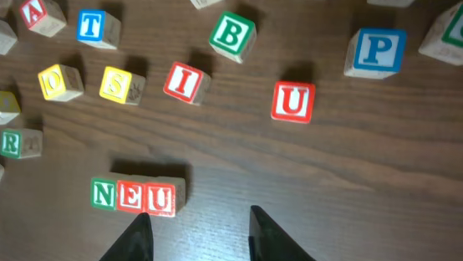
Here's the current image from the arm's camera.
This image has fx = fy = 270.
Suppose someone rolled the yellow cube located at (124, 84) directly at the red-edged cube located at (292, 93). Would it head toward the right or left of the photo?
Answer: right
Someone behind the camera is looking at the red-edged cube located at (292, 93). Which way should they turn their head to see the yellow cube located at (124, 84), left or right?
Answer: left
